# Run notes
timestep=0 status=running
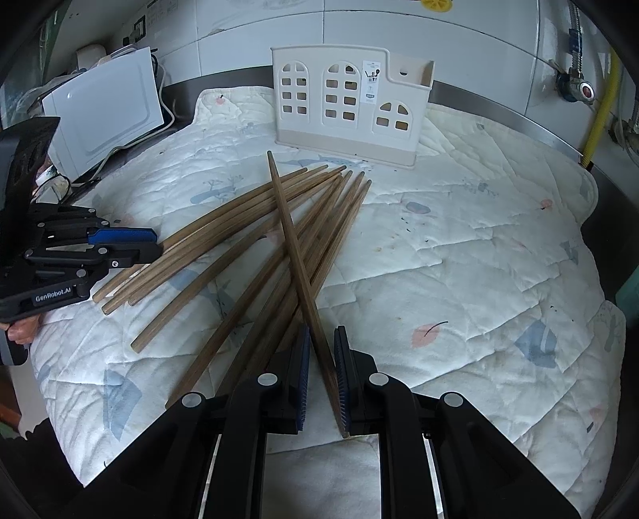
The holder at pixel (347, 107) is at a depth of 23.0 centimetres.
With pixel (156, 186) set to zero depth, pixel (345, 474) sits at -15.9 centimetres.
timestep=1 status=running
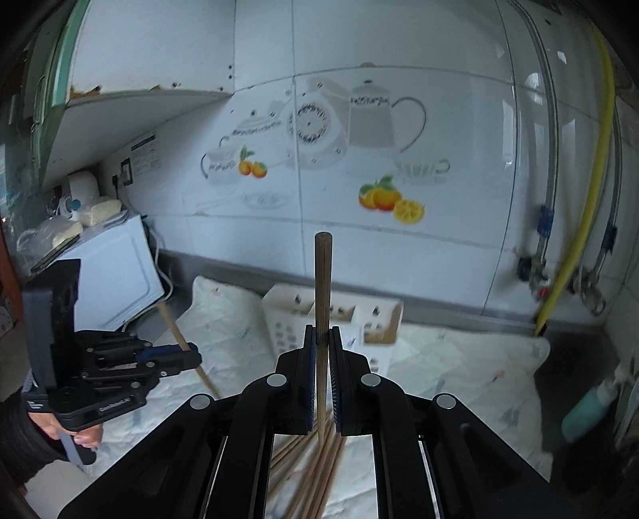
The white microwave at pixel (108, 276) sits 43.0 centimetres from the camera.
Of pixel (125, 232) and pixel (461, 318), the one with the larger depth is pixel (125, 232).
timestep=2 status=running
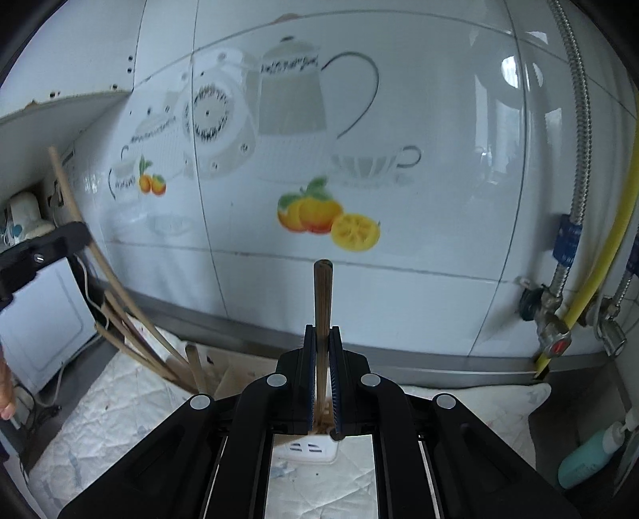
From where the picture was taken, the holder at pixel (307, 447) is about 21.3 centimetres away.
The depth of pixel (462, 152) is 15.9 centimetres.
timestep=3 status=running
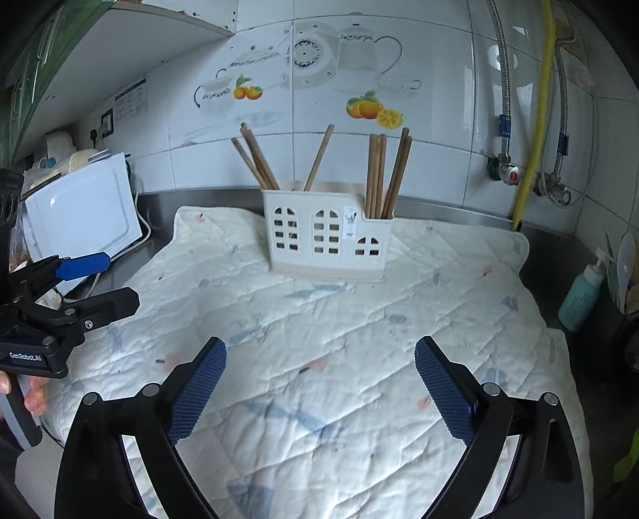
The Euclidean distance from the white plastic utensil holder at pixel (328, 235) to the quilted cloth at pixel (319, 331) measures 13.7 centimetres.
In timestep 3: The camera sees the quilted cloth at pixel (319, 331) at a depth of 29.6 centimetres.
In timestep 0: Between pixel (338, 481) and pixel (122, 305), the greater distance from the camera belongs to pixel (122, 305).
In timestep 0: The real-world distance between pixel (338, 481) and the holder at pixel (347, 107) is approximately 31.6 centimetres.
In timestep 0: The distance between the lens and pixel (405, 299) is 14.4 centimetres.
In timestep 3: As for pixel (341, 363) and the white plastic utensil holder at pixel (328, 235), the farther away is the white plastic utensil holder at pixel (328, 235).
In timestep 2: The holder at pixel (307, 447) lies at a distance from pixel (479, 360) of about 22.4 centimetres.
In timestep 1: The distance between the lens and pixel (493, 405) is 28.1 centimetres.
